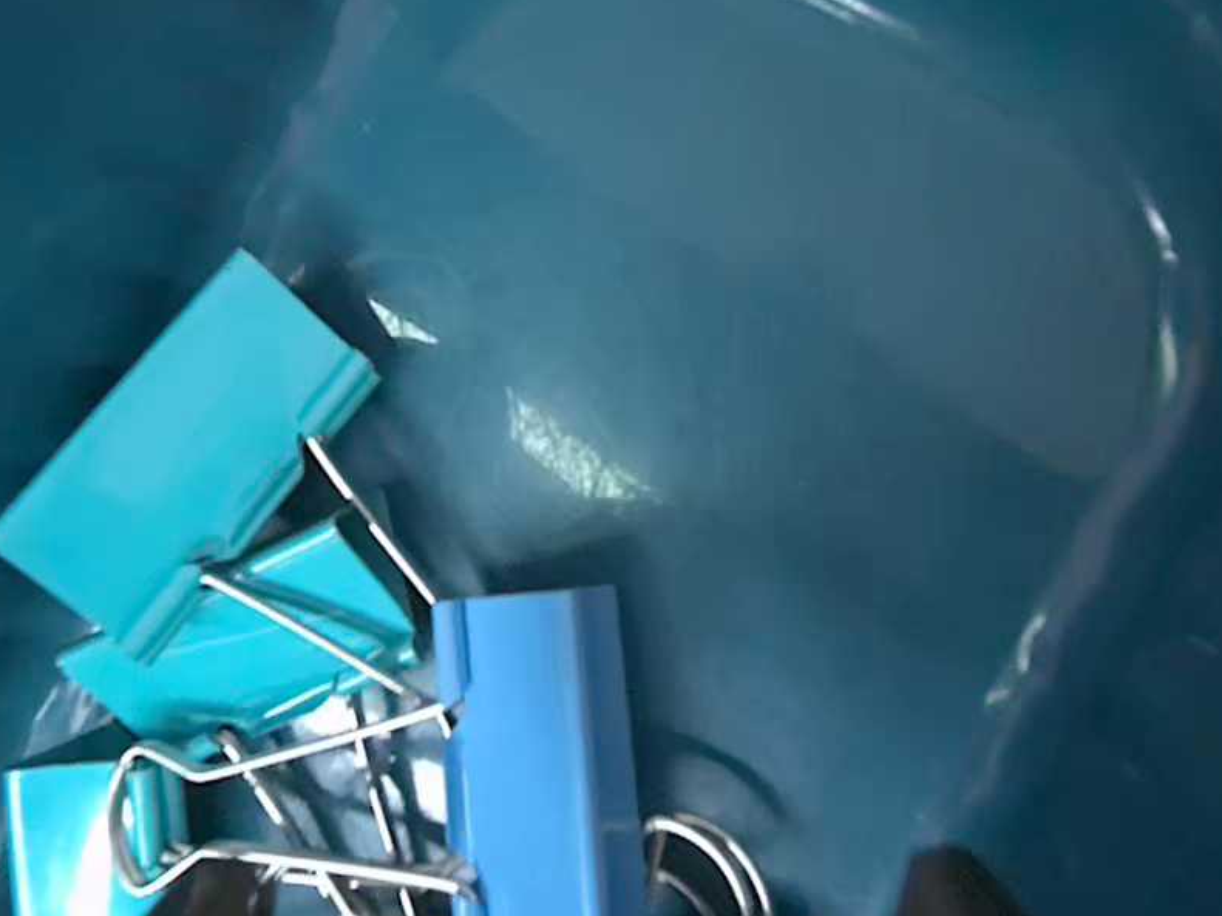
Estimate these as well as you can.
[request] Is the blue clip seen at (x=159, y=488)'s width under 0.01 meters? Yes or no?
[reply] No.
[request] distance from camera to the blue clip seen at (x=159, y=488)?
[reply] 0.144 meters.
